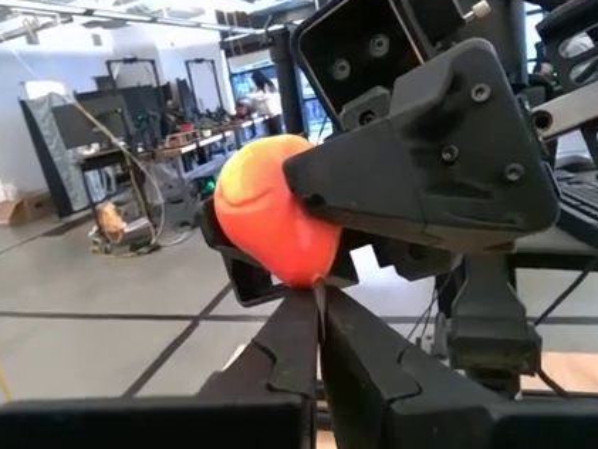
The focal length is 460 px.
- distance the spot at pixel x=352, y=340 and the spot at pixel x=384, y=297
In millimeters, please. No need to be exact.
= 2769
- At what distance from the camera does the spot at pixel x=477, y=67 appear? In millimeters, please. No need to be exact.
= 135
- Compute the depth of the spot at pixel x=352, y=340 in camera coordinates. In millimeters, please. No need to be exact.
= 78
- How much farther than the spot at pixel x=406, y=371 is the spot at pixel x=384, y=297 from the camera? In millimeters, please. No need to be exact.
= 2704
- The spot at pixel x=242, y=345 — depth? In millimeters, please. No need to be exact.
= 2458
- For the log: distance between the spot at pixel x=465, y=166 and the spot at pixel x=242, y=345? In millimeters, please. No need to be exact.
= 2440
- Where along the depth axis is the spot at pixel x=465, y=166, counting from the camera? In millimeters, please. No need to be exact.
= 139
